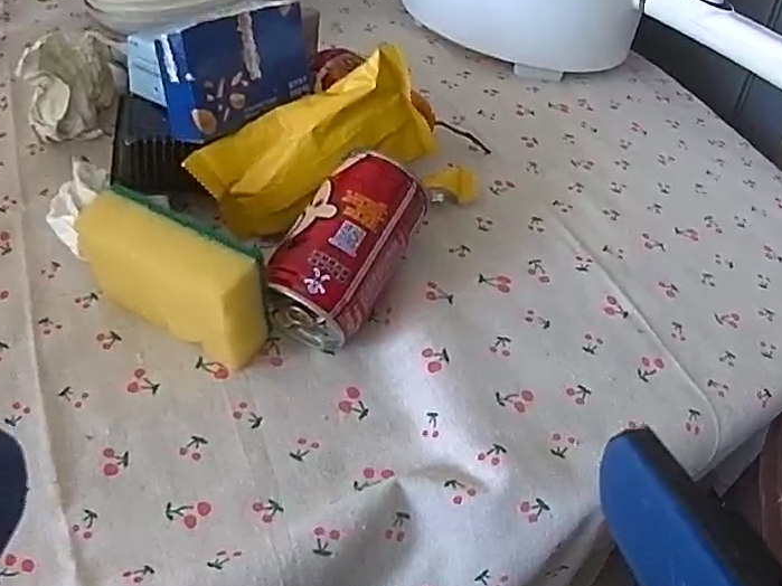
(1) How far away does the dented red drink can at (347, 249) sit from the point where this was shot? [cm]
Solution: Somewhere near 30.2 cm.
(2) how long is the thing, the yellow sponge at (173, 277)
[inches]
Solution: That's around 3.9 in.
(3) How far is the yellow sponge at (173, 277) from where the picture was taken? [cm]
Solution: 28.1 cm, roughly.
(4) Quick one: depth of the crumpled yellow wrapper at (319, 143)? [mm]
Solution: Around 349 mm.
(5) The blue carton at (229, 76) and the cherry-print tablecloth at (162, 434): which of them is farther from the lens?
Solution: That's the blue carton.
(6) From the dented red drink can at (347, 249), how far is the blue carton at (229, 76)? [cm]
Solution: 11.0 cm or so.
